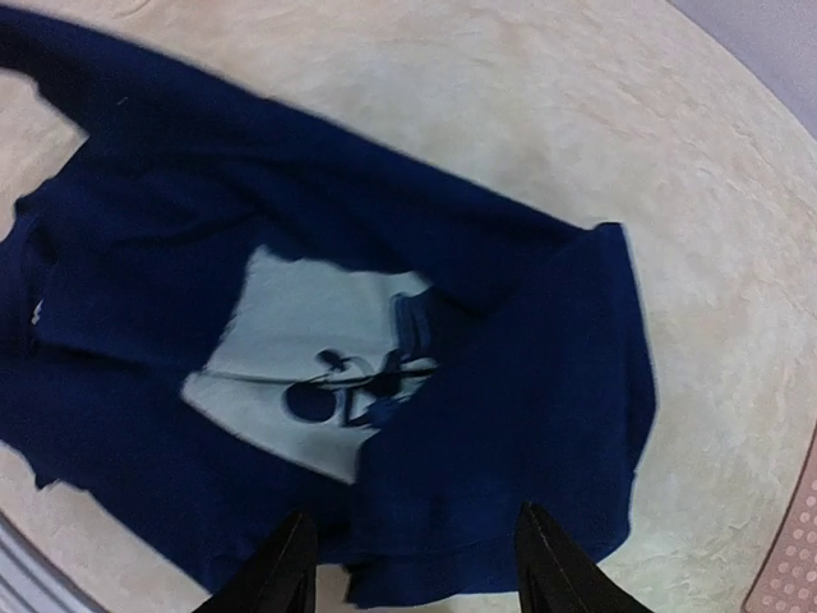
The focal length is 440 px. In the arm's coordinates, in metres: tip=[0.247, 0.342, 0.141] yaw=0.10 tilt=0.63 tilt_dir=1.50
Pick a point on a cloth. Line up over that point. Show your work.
Cloth: at (213, 211)
Spot straight below the gripper: (385, 458)
Error right in the picture ~ -0.096 m
Error up in the picture ~ 0.129 m
Picture right, in the arm's axes = (cos(yaw), sin(yaw)) = (cos(0.10), sin(0.10)) = (0.995, 0.100)
Picture up, in the arm's axes = (-sin(yaw), cos(yaw)) = (-0.100, 0.995)
Move = error right * picture right + error up * picture up = -0.096 * (0.995, 0.100) + 0.129 * (-0.100, 0.995) = (-0.108, 0.119) m
New position = tip + move = (0.247, 0.342) + (-0.108, 0.119) = (0.139, 0.461) m
Distance to move = sqrt((-0.108)**2 + 0.119**2) = 0.161 m
Lined up before the move (within 0.02 m)? 0.161 >= 0.02, so no
